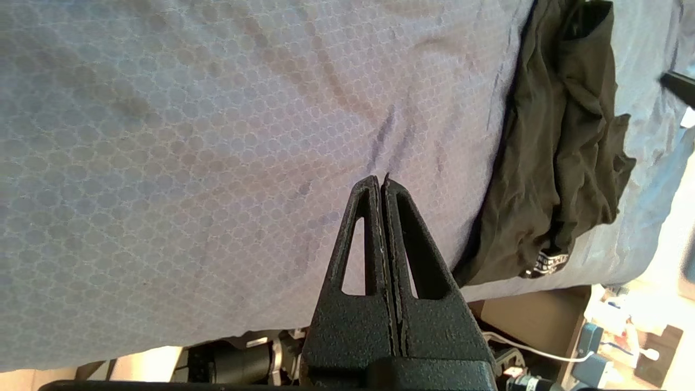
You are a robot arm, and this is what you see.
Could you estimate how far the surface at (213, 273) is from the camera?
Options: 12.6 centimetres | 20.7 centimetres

20.7 centimetres

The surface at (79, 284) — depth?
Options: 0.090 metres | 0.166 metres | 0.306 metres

0.166 metres

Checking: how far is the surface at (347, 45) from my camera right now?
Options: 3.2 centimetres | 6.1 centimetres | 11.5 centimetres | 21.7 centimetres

21.7 centimetres

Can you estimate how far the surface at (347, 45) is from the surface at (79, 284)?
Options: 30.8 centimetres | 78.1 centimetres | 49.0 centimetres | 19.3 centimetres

19.3 centimetres

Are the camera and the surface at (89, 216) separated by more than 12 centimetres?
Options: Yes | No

Yes

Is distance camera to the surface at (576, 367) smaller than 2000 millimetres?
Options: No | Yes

Yes

